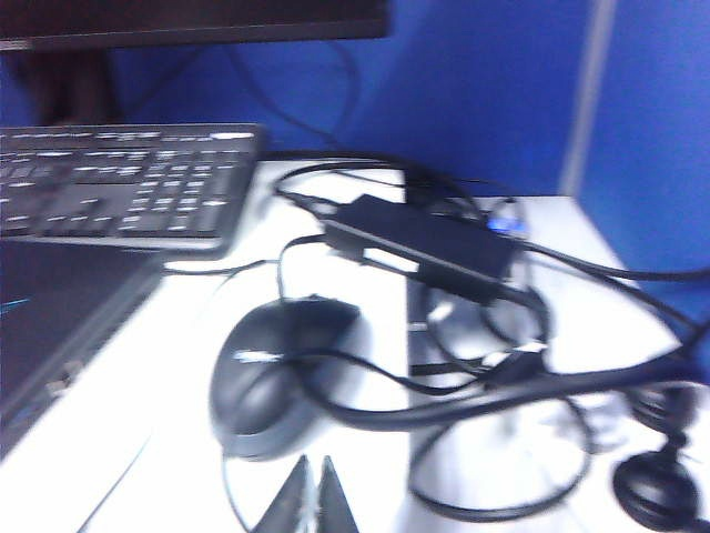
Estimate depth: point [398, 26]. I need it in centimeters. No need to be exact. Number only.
51
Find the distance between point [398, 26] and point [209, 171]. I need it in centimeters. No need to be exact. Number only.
25
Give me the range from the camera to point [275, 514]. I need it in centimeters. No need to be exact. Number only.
8
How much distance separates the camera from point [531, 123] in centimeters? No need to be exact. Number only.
56
